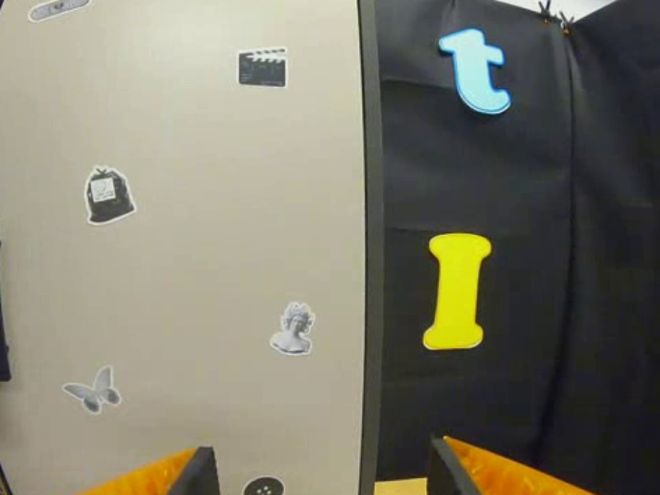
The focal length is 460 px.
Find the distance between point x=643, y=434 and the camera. That's 26 inches.
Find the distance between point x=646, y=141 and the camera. That's 28 inches.
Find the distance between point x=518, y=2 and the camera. That's 38 inches.
